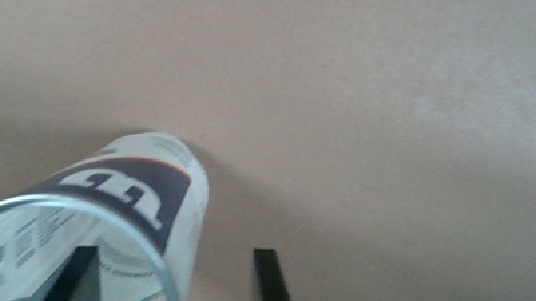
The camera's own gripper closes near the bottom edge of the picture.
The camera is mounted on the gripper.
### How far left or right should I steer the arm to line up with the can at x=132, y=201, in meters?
Probably 0.015 meters left.

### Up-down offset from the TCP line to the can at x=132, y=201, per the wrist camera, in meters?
It's 0.026 meters up.

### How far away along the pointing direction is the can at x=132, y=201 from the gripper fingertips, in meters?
0.017 meters or so.

